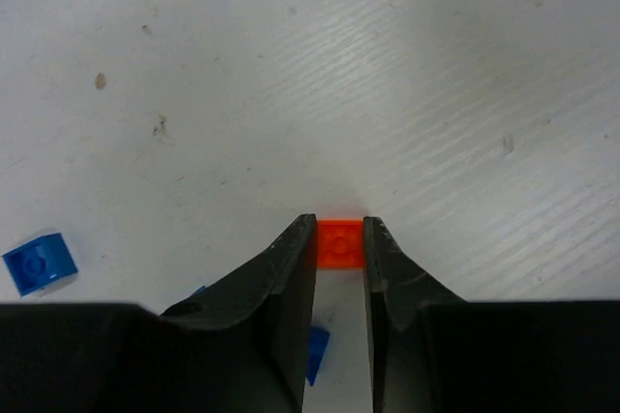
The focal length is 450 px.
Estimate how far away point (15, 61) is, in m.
0.16
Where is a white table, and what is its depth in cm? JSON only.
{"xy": [477, 68], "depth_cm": 15.4}
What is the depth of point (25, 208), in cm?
15.8
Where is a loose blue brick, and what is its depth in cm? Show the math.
Location: (40, 264)
Edges: (30, 242), (50, 284)
Size in the image = sqrt((50 - 30)^2 + (284 - 242)^2) = 47 px
Real size: about 1.6 cm
Depth = focal length * real size / size in the image = 450 * 1.6 / 47 = 15.3 cm
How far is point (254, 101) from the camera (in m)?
0.16
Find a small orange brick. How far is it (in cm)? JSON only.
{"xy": [340, 246], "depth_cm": 15.1}
